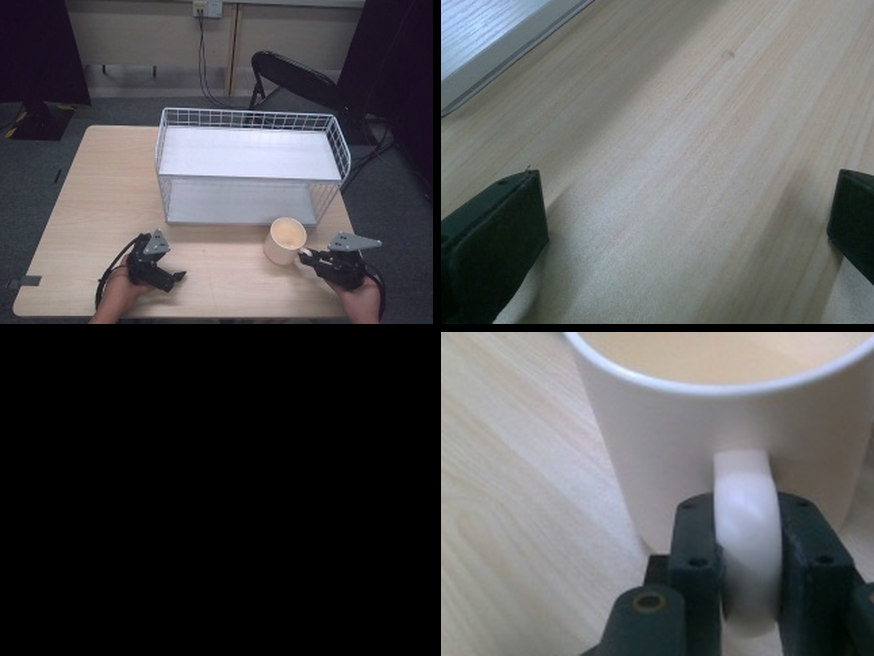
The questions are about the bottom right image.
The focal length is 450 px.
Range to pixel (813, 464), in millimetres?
about 101 millimetres
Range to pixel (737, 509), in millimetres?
about 81 millimetres
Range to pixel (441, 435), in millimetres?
about 224 millimetres
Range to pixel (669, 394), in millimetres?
about 87 millimetres
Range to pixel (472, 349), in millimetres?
about 262 millimetres
